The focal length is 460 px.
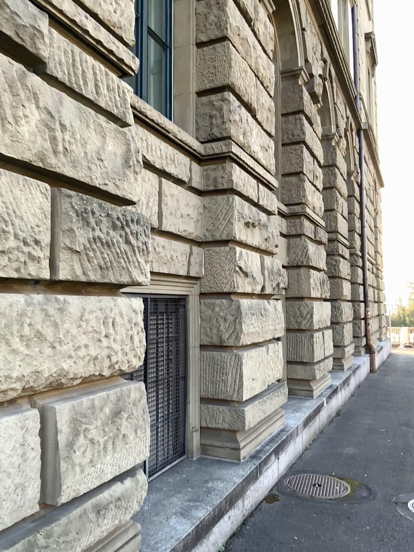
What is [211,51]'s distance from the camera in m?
4.56

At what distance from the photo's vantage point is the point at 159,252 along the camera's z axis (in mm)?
3809

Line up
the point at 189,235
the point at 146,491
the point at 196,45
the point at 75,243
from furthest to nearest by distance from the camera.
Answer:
the point at 196,45 > the point at 189,235 > the point at 146,491 > the point at 75,243

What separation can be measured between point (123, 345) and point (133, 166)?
1115mm

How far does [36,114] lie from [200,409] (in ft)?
10.3

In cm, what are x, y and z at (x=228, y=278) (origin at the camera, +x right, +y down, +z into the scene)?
(22, 8, 456)

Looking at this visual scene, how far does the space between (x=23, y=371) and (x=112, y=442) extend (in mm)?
736

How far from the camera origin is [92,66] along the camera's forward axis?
2582mm

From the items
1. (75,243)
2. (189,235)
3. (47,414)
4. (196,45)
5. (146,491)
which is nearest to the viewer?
(47,414)

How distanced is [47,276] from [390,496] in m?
3.83

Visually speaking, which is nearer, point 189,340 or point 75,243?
point 75,243

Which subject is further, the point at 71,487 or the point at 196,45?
the point at 196,45

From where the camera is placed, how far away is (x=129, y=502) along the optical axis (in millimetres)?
2508

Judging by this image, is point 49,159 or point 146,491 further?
point 146,491

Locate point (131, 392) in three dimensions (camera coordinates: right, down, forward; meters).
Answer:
(-0.42, 0.69, 2.57)

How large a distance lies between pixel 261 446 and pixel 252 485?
0.65m

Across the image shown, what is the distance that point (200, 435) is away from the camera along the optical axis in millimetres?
4383

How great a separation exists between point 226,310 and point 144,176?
1542 mm

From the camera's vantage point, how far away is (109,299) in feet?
8.20

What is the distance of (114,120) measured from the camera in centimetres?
273

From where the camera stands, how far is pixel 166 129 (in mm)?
4004

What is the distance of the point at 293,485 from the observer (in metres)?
4.39

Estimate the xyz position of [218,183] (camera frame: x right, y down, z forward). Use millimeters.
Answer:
(116, -860, 4547)
